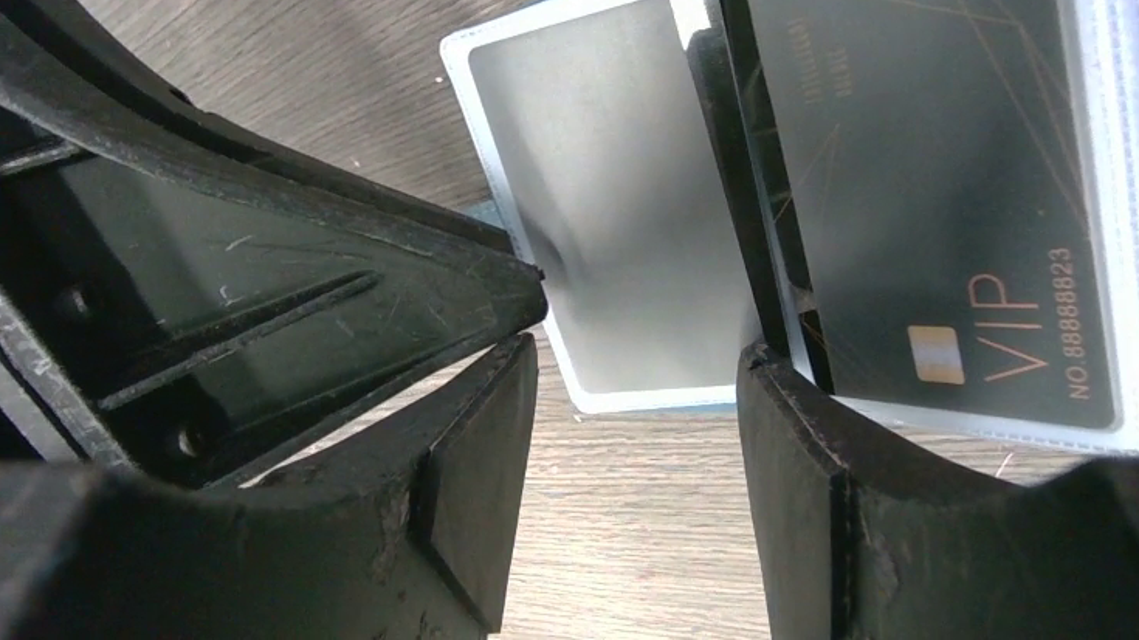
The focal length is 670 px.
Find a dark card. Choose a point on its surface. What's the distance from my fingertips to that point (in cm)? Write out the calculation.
Where the fingertips would meet: pixel (633, 358), depth ~ 14.9 cm
Dark card: pixel (890, 13), depth ~ 9.9 cm
Ahead = object depth - fingertip depth = 9.9 - 14.9 = -5.0 cm
Right of the fingertips ~ 3.9 cm
Down from the fingertips ~ -5.7 cm
Total distance = sqrt(ahead**2 + right**2 + down**2) = sqrt((-5.0)**2 + 3.9**2 + (-5.7)**2) = 8.5 cm
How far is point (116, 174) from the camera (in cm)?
10.7
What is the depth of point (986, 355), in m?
0.108
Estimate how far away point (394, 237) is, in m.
0.127
